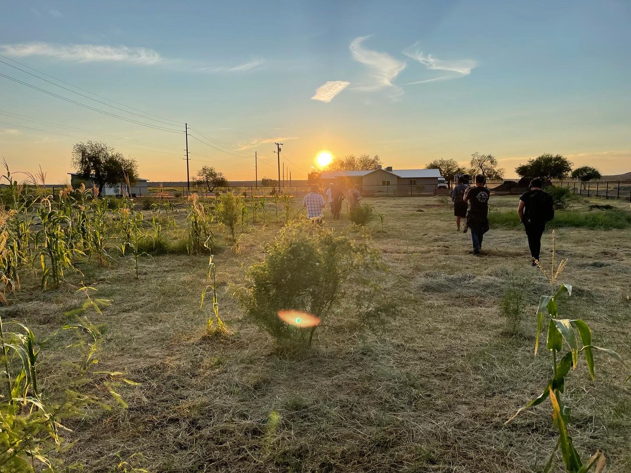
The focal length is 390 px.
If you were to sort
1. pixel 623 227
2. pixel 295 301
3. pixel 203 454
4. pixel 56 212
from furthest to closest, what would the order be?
pixel 623 227
pixel 56 212
pixel 295 301
pixel 203 454

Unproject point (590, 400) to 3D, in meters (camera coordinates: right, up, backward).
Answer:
(1.97, -1.17, -2.82)

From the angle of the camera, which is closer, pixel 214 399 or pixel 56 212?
pixel 214 399

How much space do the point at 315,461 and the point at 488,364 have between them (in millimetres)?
1871

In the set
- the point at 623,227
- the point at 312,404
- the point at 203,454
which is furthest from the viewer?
the point at 623,227

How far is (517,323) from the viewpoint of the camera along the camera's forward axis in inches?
167

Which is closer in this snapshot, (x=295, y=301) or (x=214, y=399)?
(x=214, y=399)

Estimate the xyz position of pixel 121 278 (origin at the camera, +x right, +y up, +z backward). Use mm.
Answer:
(-3313, -715, -6742)

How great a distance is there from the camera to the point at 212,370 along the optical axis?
339 centimetres

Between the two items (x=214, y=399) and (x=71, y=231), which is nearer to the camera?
(x=214, y=399)

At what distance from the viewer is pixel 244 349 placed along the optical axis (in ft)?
12.6

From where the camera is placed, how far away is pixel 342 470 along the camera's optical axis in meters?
2.22

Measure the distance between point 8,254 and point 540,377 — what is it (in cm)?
679

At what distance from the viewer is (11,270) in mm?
5816

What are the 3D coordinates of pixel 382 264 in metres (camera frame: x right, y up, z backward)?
(0.60, -0.25, -3.54)

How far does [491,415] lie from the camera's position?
270 centimetres

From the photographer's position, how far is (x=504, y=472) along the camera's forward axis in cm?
217

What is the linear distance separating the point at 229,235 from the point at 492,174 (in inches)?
2929

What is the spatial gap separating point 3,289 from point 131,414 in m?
4.75

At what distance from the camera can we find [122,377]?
332 cm

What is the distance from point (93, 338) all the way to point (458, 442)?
3641mm

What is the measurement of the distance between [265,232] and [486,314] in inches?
343

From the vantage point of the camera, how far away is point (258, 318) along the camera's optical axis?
3.51 m
